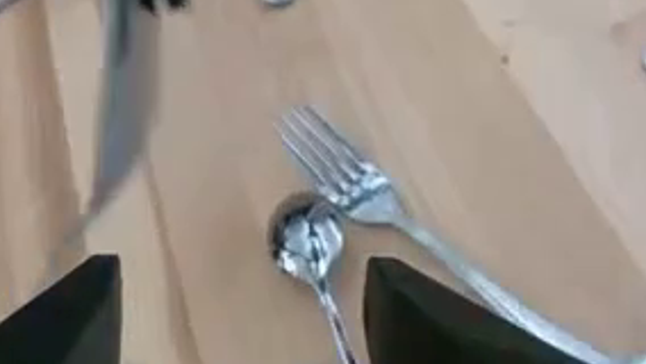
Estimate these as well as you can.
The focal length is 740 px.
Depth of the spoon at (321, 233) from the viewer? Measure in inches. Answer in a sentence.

Seen from the camera, the spoon at (321, 233) lies at a depth of 13.9 in.

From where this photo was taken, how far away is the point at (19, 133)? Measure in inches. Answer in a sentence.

The point at (19, 133) appears at a camera distance of 17.1 in.

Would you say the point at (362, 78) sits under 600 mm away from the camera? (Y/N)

Y.

